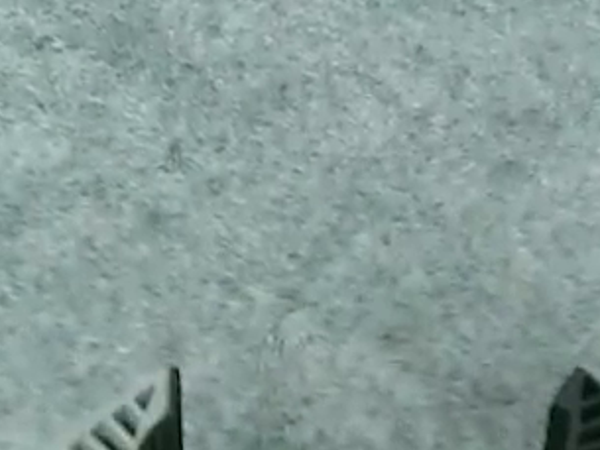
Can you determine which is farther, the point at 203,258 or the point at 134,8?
the point at 134,8

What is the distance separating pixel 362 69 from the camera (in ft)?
0.684

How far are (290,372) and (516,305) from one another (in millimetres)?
52

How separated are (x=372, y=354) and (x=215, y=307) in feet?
0.109

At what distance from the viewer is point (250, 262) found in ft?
0.603

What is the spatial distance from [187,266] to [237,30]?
61mm

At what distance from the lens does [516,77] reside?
215 millimetres

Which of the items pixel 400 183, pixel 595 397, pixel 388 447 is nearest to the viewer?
pixel 595 397

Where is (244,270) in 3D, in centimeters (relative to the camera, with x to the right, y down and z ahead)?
(-1.1, 0.9, 18.3)

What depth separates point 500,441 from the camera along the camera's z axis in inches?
6.95

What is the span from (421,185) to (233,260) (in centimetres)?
4.7

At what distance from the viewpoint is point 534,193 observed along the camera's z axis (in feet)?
0.664

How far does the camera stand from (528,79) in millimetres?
216

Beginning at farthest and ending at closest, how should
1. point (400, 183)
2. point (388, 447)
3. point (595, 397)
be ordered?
1. point (400, 183)
2. point (388, 447)
3. point (595, 397)

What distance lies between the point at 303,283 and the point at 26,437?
0.062m

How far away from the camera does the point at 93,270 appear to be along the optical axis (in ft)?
0.580

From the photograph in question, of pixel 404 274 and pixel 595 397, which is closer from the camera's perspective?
pixel 595 397

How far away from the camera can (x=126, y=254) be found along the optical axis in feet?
0.590

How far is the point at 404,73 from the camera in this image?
210mm

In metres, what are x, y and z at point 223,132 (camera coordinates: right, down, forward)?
(-0.017, -0.020, 0.196)

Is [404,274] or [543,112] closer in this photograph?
[404,274]

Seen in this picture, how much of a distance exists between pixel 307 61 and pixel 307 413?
0.271 ft

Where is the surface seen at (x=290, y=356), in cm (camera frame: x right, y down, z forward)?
(-0.2, 2.6, 17.6)
